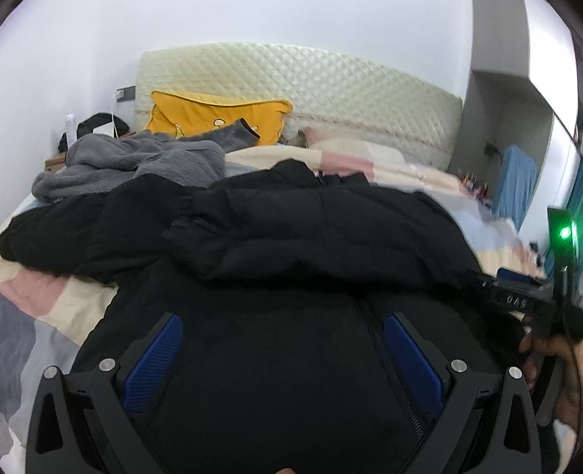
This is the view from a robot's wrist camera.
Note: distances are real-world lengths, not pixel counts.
- direct distance the spot at pixel (339, 382)–the spot at pixel (133, 188): 14.8in
- dist the spot at pixel (212, 59) to the spot at pixel (433, 144): 46.9in
- distance camera to the spot at pixel (476, 262): 10.6in
